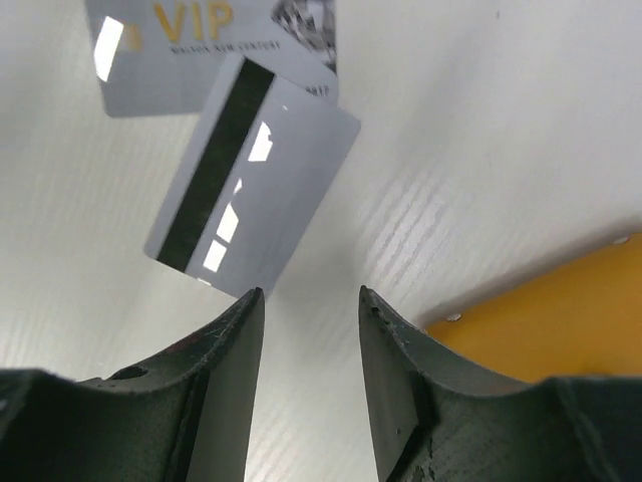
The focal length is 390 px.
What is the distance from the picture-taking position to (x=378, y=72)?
0.466ft

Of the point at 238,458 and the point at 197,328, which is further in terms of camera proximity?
the point at 197,328

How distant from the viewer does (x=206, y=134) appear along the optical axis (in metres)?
0.145

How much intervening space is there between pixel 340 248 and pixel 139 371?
0.097m

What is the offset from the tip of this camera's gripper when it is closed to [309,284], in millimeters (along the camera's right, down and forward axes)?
(-1, -4, 14)

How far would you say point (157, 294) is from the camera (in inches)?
6.37

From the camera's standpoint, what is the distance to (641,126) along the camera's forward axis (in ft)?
0.492

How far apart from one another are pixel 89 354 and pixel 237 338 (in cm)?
11.0

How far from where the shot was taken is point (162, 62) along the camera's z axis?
13.8 cm

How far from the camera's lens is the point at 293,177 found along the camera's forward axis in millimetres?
151

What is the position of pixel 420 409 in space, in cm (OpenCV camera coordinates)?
(1.6, 2.6, 6.2)

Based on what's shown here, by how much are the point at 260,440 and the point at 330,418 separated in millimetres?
35

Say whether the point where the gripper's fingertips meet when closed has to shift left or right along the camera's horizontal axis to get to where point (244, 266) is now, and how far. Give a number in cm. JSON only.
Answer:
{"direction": "left", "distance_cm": 2.7}

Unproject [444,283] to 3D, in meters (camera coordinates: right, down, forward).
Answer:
(0.052, 0.016, 0.165)

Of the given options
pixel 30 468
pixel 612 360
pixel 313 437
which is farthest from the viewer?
pixel 313 437

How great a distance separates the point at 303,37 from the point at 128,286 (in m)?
0.118

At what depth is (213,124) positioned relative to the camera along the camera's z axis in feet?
0.474

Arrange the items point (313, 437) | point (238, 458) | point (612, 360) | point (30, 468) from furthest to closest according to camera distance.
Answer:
point (313, 437), point (612, 360), point (238, 458), point (30, 468)

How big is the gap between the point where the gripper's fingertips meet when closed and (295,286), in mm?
16

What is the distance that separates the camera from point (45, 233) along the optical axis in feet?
0.503

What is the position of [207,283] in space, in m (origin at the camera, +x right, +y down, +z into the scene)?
(-0.047, 0.016, 0.161)

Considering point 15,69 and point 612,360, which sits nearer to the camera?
point 15,69

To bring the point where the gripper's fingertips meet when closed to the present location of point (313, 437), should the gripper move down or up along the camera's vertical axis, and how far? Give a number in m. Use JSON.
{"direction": "down", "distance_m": 0.070}

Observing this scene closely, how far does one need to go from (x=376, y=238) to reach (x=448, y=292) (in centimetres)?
4.0

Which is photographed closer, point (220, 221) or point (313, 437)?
point (220, 221)

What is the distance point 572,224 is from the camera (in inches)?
6.29

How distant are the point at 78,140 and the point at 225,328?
0.325 feet
